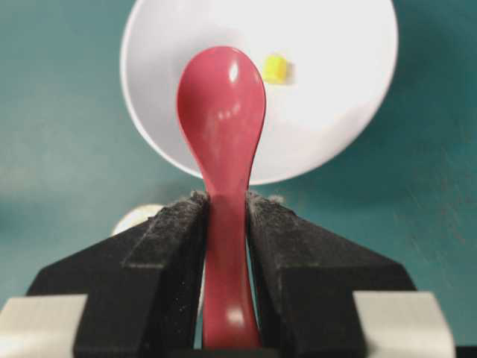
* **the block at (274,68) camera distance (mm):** 299
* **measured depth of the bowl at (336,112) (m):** 0.284
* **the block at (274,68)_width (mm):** 14
